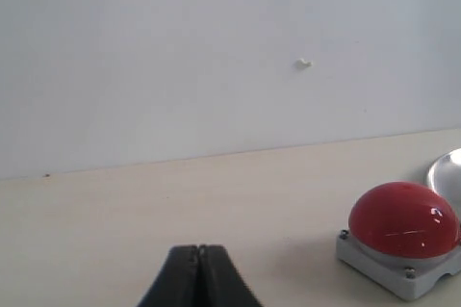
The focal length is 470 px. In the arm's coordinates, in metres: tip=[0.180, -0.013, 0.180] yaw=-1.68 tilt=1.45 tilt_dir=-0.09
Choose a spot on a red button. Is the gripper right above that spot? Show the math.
Red button: pixel (403, 223)
Going straight down, the gripper lands: below the image
Gap right in the image ≈ 0.153 m
Gap up in the image ≈ 0.238 m
Image right, in the arm's axes = (cos(yaw), sin(yaw)) = (cos(-1.68), sin(-1.68)) = (-0.109, -0.994)
Image up, in the arm's axes = (-sin(yaw), cos(yaw)) = (0.994, -0.109)
Move = gap right × image right + gap up × image up = 0.153 × (-0.109, -0.994) + 0.238 × (0.994, -0.109) = (0.220, -0.178) m
New position = tip + move = (0.180, -0.013) + (0.220, -0.178) = (0.400, -0.191) m
Length of the move = √(0.220² + (-0.178)²) = 0.283 m
Lined up (within 0.02 m)? 0.283 ≥ 0.02, so no
